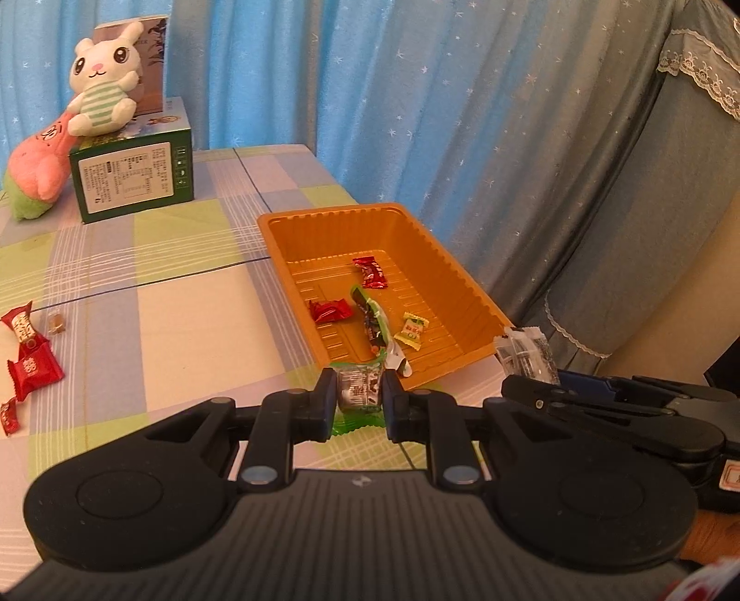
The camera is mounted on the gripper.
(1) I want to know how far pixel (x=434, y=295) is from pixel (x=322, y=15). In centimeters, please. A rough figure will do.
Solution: Roughly 61cm
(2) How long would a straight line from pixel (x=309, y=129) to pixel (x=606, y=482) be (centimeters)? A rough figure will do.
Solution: Roughly 82cm
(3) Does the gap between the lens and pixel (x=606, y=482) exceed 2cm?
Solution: Yes
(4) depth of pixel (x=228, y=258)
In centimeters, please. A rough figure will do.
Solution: Roughly 43cm
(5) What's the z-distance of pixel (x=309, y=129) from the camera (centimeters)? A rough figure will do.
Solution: Roughly 74cm
